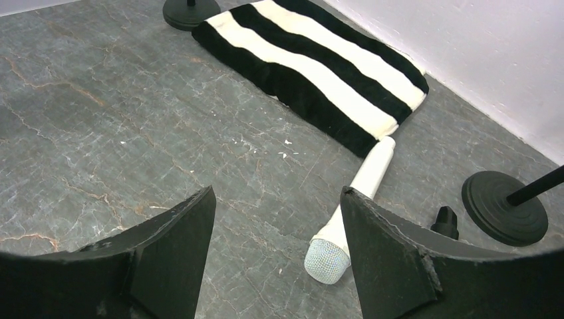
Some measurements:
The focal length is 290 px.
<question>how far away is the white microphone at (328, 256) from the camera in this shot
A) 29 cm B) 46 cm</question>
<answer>A</answer>
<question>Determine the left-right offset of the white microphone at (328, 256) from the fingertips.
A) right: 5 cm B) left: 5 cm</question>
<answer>A</answer>
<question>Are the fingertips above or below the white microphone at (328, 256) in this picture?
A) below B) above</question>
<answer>B</answer>
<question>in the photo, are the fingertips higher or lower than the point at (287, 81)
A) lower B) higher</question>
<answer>A</answer>
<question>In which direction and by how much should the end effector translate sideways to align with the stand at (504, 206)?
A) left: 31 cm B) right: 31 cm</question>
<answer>B</answer>
